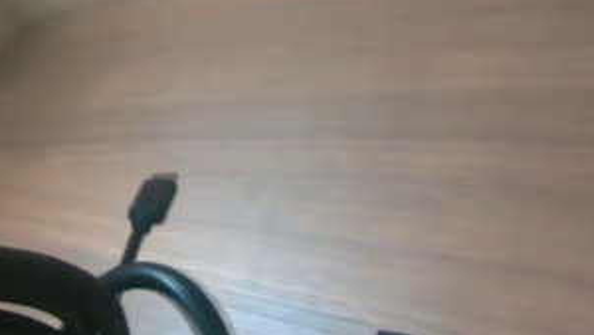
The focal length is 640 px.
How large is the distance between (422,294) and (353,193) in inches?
4.13

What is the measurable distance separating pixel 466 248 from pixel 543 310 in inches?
2.48

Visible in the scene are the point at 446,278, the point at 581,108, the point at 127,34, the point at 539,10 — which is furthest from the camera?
the point at 127,34

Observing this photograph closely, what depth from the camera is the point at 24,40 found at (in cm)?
97.9

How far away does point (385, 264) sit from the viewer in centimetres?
47.2

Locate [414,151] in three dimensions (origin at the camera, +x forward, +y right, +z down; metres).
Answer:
(0.521, 0.090, -0.013)

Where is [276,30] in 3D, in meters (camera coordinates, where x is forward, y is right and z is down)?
(0.698, -0.024, -0.150)

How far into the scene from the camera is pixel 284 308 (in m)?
0.485

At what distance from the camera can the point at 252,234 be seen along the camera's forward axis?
1.771ft

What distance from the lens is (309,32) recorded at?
2.194ft

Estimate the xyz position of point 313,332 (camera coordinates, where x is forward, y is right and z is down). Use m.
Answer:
(0.463, 0.010, 0.114)

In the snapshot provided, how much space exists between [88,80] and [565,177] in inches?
23.25

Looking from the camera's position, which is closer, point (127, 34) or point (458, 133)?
point (458, 133)

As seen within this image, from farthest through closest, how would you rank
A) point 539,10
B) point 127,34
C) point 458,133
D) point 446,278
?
point 127,34 > point 539,10 > point 458,133 > point 446,278

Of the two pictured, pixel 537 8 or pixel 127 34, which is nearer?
pixel 537 8

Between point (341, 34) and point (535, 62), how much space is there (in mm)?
194

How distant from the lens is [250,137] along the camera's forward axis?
61.2 cm

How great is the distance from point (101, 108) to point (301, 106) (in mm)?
286

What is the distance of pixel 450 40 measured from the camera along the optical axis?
0.575 m

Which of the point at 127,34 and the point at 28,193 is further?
the point at 127,34

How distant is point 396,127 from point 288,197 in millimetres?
106

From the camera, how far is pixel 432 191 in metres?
0.493

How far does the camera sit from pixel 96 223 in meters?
0.635
